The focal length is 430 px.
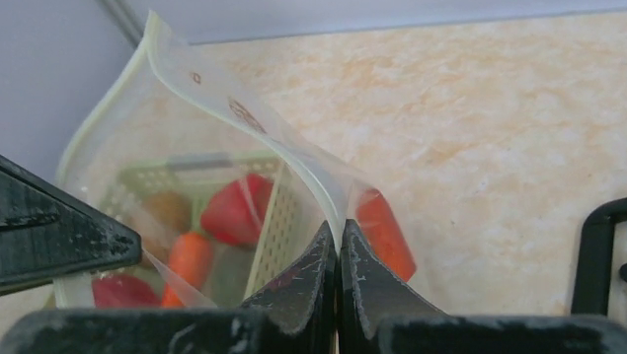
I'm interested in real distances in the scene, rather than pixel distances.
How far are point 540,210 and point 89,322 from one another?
0.43 meters

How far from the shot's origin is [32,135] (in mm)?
694

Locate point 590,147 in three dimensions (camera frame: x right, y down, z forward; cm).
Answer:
(29.1, -3.1, 42.0)

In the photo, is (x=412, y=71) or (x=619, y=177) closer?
(x=619, y=177)

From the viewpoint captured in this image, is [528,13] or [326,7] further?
[326,7]

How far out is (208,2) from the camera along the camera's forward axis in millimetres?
753

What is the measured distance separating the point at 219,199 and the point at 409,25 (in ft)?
1.35

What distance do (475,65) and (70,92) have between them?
652 millimetres

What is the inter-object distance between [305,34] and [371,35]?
121 mm

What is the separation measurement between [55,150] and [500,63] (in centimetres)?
69.7

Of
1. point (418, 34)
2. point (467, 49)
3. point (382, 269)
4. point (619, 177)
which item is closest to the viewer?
point (382, 269)

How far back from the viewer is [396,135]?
0.52 m

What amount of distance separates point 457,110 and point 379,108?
100mm

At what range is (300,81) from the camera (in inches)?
25.20

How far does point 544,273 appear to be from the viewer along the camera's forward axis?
36.1 centimetres

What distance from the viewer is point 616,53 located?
48.6 cm

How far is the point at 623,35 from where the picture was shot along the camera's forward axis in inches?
19.67

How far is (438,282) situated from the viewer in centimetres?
38.7

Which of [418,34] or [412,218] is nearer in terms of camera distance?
[412,218]

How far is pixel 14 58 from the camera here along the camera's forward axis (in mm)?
666

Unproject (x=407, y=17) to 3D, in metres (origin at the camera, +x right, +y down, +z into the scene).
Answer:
(0.148, -0.252, 0.656)

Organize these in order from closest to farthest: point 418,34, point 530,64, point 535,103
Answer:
point 535,103 → point 530,64 → point 418,34

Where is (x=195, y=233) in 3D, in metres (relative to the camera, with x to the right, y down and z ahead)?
(-0.122, 0.059, 0.463)
